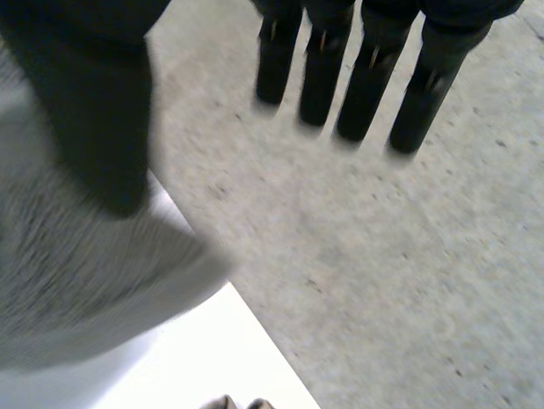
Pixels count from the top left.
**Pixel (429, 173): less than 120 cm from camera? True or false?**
true

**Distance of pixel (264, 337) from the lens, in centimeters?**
54.0 cm

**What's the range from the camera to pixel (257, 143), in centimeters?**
53.9 cm

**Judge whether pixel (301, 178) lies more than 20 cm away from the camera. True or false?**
true

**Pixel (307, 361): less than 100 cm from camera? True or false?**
true

